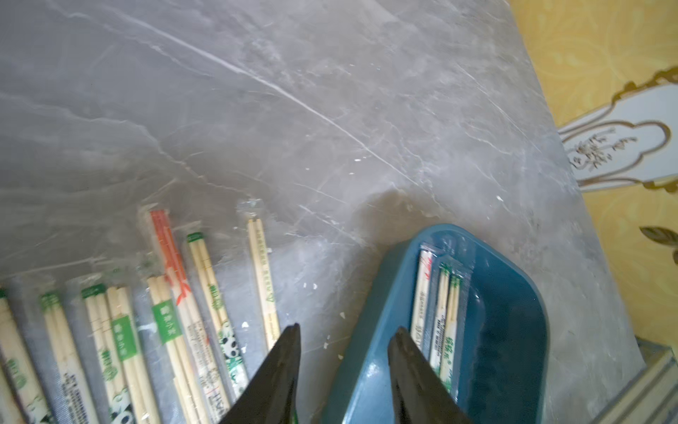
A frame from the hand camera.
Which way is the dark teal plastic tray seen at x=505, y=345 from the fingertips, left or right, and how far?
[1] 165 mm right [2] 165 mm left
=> [1] 165 mm right
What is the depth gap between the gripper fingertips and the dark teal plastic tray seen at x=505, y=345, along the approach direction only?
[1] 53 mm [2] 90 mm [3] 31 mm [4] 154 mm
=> [2] 90 mm
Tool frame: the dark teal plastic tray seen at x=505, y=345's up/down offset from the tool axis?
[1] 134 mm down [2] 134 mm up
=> [1] 134 mm down
